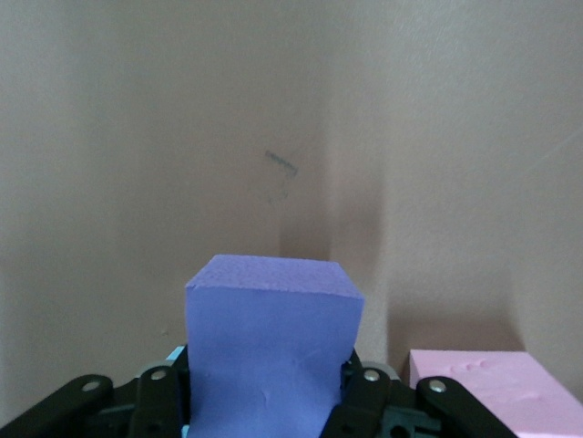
Of the spot at pixel (309, 45) and the purple block located at (270, 352), the one with the larger depth is the spot at pixel (309, 45).
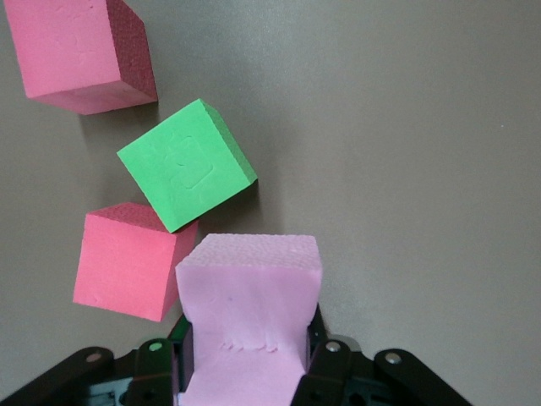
Of the spot at pixel (213, 169) and the pink block located at (249, 296), the one with the larger depth is the spot at pixel (213, 169).
